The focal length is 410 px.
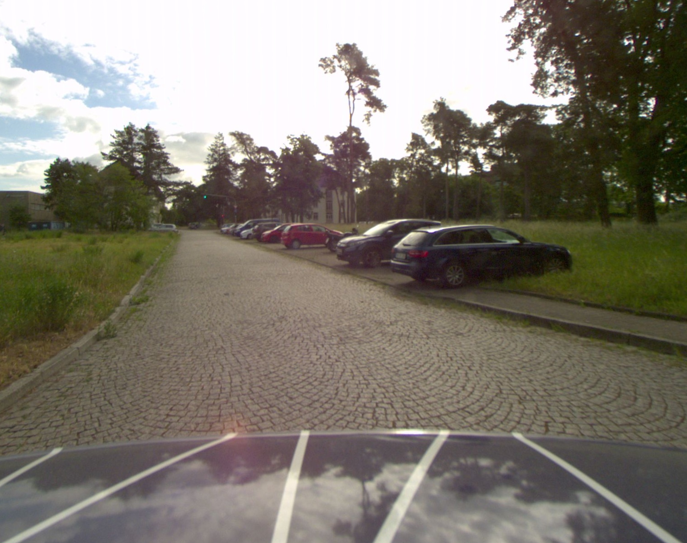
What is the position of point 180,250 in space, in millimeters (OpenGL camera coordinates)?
(-9835, 1239, -23953)

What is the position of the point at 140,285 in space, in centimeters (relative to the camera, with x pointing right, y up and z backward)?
(-560, -38, -1093)

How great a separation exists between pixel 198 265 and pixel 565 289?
12.5 metres

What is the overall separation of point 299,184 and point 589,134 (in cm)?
4570

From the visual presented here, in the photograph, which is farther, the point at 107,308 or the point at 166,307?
the point at 166,307

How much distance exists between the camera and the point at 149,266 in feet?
47.0

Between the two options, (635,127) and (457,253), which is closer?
(457,253)

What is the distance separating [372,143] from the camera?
71.6 m

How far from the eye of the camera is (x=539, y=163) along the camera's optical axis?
73063 mm

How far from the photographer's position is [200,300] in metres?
9.15

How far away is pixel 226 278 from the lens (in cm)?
1215

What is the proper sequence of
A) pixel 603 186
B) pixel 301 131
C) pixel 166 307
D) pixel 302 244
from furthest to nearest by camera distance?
pixel 301 131 → pixel 603 186 → pixel 302 244 → pixel 166 307

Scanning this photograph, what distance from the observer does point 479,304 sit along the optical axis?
8462 millimetres

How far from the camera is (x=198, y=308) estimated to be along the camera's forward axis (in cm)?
828

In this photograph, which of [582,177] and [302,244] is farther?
[582,177]

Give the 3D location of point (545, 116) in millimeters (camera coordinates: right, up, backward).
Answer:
(29145, 22722, -60932)

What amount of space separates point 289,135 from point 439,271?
70967mm

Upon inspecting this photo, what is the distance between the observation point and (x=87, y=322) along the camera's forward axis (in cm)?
646

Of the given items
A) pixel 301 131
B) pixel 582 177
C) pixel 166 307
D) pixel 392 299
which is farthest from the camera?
pixel 301 131

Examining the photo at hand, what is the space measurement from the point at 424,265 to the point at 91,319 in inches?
265

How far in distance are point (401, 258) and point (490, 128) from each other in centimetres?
6535

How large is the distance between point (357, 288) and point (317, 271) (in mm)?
3939

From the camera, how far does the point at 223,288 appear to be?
10435 mm
